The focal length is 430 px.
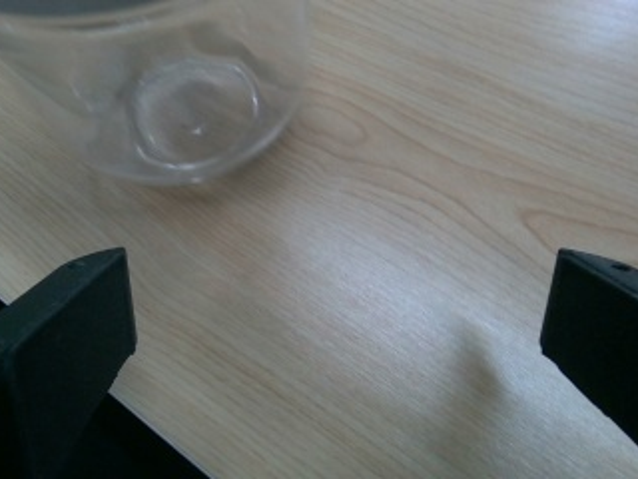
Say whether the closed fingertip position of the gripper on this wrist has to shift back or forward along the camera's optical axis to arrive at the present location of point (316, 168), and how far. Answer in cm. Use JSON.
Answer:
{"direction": "forward", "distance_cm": 2.6}

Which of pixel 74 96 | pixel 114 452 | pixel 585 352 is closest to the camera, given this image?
pixel 585 352

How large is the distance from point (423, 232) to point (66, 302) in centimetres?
9.6

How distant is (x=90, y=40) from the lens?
16.2cm

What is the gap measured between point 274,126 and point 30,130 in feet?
0.28

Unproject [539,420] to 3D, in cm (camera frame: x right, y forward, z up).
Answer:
(5.4, 10.8, -4.4)

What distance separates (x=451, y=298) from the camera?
121mm

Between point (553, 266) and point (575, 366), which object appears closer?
point (575, 366)

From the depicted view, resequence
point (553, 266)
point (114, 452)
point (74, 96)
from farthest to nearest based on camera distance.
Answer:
point (74, 96) → point (553, 266) → point (114, 452)

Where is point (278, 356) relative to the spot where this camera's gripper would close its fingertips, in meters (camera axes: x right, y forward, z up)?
(-0.014, 0.002, -0.024)

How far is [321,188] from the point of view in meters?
0.14

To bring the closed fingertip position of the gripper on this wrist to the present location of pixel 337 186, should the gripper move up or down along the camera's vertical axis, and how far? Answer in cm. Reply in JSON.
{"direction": "up", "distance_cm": 2.3}

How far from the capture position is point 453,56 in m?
0.16

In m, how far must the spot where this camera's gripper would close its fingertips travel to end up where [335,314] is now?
0.01

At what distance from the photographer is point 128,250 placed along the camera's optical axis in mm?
127

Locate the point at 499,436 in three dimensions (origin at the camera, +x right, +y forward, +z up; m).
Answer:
(0.044, 0.107, -0.048)

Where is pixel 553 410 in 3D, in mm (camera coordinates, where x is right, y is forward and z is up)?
(58, 109, -42)

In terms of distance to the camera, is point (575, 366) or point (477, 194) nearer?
point (575, 366)

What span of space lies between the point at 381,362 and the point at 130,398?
6.6 cm

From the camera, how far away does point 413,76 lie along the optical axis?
0.511 feet

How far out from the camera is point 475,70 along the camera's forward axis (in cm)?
15.7

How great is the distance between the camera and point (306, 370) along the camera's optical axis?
11.3 cm

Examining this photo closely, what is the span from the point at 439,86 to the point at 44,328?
0.462 ft

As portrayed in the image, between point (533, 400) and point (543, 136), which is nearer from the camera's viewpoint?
point (533, 400)

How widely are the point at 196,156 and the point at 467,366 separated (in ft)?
0.33

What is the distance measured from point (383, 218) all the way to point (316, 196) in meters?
0.02

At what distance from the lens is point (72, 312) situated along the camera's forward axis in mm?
65
